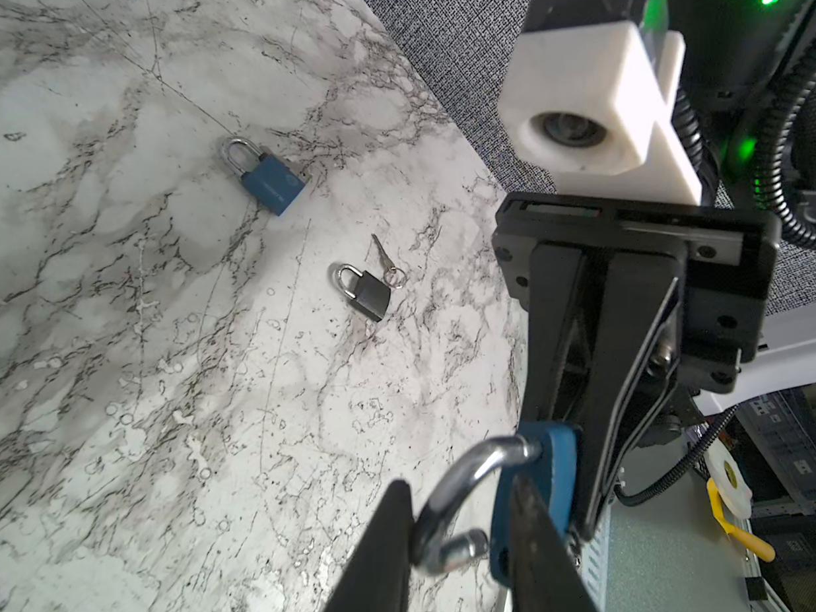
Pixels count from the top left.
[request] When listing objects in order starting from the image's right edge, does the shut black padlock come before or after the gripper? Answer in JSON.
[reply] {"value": "after"}
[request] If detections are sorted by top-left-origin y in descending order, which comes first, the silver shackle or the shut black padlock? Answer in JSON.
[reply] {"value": "the silver shackle"}
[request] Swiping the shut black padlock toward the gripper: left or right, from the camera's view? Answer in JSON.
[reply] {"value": "right"}
